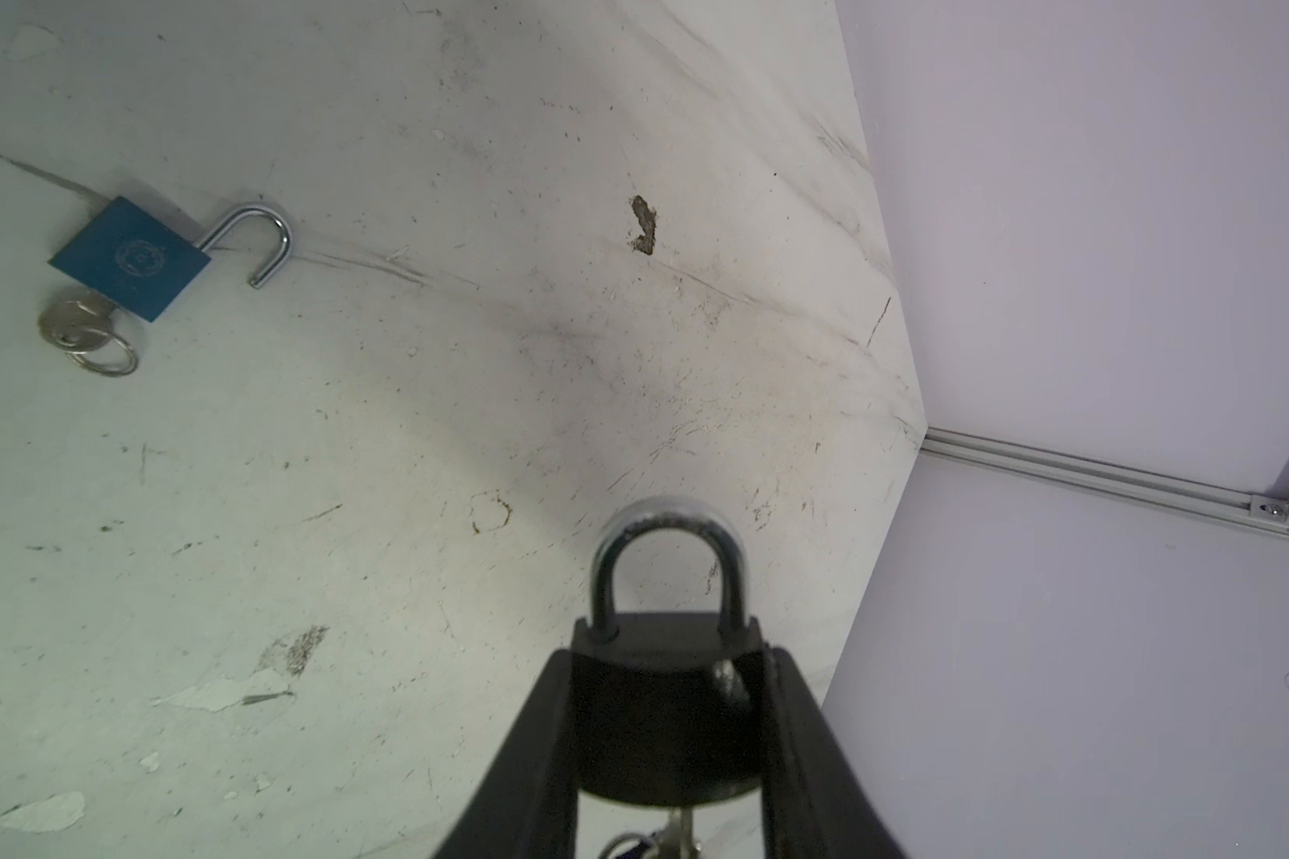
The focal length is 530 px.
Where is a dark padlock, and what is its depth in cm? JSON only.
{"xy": [667, 675], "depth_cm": 8.1}
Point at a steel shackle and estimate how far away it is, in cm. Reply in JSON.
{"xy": [656, 513], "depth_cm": 8.4}
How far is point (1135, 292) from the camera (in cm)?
49.5
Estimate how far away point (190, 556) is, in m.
0.177
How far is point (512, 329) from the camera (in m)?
0.253
